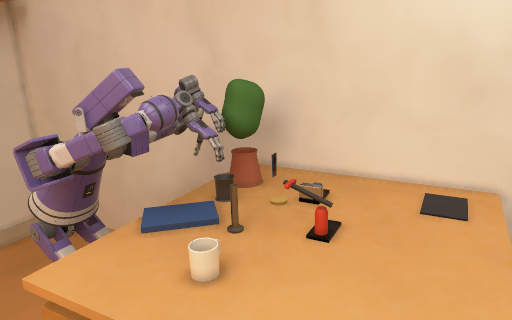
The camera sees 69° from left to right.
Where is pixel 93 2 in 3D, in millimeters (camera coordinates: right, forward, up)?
(-1059, 2417, 1026)

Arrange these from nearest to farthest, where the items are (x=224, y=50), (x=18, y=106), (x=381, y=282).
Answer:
(x=381, y=282), (x=224, y=50), (x=18, y=106)

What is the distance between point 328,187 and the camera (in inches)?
67.76

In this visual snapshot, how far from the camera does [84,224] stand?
1.713 meters

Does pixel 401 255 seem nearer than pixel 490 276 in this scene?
No

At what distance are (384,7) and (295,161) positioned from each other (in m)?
0.852

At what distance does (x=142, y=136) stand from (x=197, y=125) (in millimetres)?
368

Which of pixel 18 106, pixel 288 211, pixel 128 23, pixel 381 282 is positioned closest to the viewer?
pixel 381 282

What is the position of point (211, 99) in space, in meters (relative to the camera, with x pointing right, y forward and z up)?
(-0.260, 2.168, 0.354)

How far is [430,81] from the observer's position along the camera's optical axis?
1.602 meters

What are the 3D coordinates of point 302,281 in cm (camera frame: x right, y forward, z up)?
(12.7, 101.6, -33.3)

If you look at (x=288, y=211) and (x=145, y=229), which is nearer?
(x=145, y=229)

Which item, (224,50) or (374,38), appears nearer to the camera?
(374,38)

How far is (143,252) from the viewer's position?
119.4 cm

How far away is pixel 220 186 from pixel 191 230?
0.946 feet

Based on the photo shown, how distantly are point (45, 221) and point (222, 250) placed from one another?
2.740 ft

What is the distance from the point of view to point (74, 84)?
8.889 feet

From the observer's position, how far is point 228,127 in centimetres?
168.4

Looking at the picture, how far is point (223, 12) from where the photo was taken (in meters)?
1.989

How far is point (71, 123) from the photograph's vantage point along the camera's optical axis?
111.79 inches

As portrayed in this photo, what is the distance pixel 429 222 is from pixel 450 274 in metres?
0.338

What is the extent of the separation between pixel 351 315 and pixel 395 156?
3.435ft

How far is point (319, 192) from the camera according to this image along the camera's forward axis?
59.62 inches
